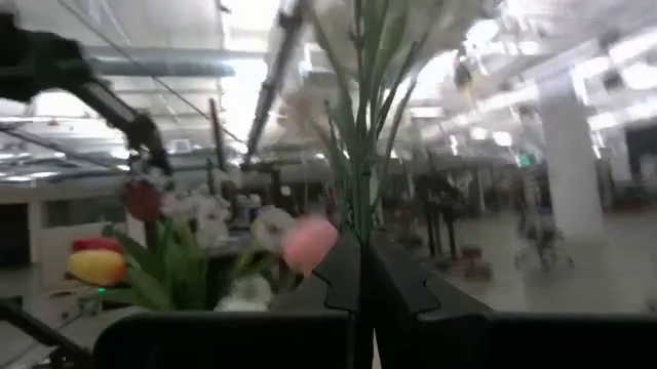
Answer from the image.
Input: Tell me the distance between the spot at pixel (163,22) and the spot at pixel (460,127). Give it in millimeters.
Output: I'd say 3734mm.
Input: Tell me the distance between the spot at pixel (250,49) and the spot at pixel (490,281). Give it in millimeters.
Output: I'd say 3747mm.
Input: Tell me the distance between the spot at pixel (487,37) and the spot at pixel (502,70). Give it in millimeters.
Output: I'd say 455mm.
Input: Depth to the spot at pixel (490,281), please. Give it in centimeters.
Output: The spot at pixel (490,281) sits about 383.7cm away.
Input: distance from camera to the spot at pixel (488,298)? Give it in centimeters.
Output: I'd say 333.5cm.
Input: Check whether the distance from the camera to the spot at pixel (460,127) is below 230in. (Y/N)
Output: Y.
